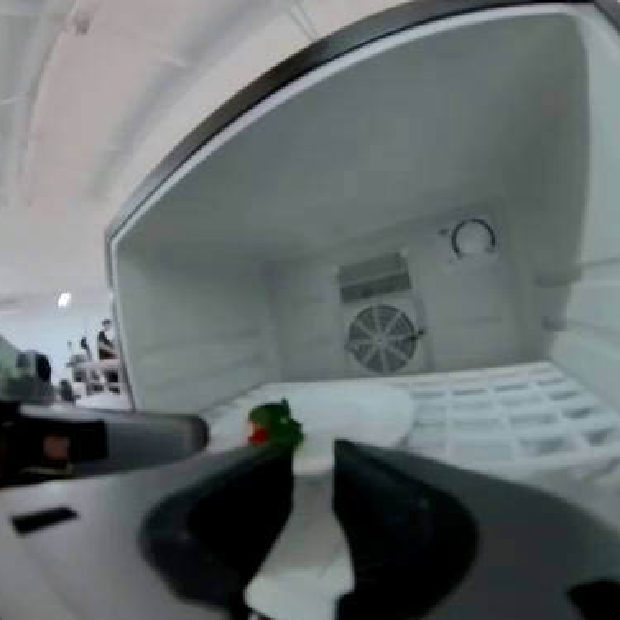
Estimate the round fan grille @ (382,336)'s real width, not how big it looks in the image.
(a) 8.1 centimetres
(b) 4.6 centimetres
a
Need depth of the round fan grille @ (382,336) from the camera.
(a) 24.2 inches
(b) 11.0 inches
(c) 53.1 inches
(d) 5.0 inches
b
